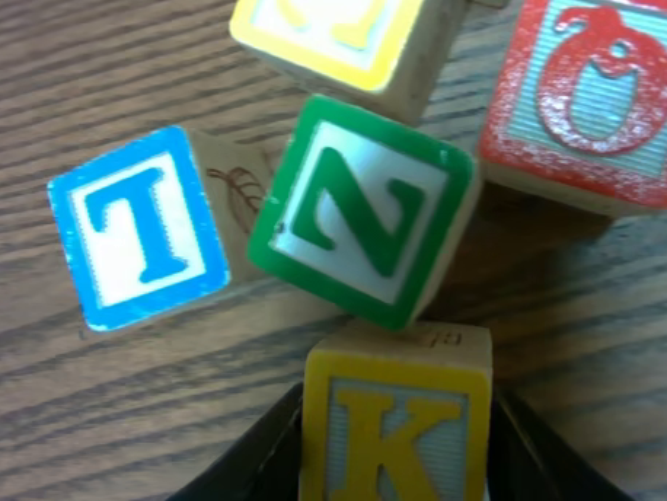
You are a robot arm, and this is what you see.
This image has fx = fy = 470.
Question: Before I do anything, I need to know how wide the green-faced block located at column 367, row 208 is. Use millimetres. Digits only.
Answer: 31

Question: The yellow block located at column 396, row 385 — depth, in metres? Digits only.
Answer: 0.074

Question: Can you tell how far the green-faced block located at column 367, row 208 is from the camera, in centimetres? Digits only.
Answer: 7.4

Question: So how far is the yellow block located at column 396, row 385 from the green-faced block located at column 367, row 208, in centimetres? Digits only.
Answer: 2.8

